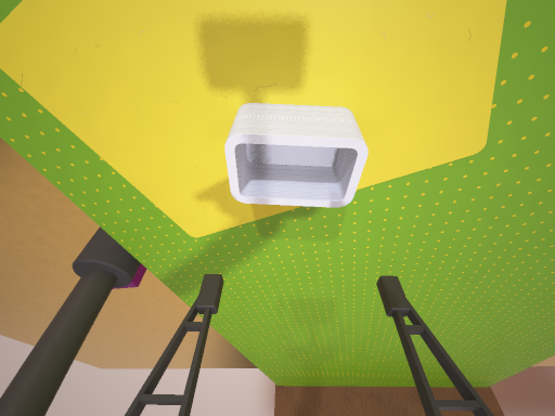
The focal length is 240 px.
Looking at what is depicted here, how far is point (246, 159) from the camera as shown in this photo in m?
0.241

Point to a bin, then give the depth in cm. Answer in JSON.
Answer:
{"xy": [293, 164], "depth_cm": 24.7}

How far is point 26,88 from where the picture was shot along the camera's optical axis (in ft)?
0.678

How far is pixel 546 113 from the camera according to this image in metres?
0.206

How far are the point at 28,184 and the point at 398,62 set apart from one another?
5.951ft

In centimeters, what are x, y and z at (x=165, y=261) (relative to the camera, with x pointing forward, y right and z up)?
(39.8, -18.7, -8.9)

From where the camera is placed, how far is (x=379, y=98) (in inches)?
7.92

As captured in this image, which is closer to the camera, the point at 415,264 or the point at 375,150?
the point at 375,150

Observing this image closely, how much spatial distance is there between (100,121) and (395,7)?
260 mm

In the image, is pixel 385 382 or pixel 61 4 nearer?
pixel 61 4

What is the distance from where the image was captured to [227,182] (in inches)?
10.71

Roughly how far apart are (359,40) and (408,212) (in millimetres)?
205

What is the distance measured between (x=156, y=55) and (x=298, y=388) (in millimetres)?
1362

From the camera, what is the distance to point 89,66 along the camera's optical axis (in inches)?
7.59

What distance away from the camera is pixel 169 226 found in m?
0.334

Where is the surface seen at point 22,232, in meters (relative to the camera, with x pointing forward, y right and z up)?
(1.597, -1.706, -0.163)

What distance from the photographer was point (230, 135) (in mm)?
172
